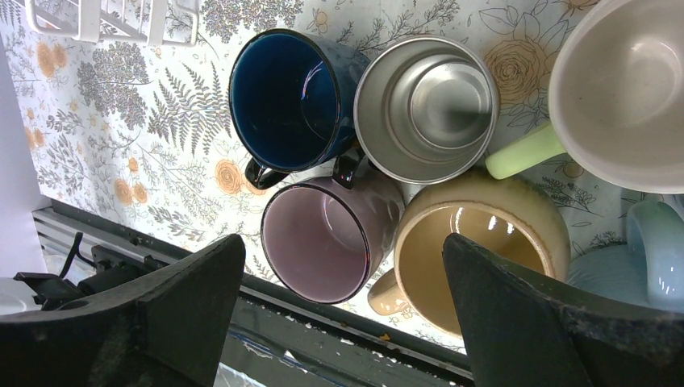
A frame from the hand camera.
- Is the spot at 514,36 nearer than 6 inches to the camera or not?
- Nope.
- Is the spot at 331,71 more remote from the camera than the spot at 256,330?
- Nope.
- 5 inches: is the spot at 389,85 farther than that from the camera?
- Yep.
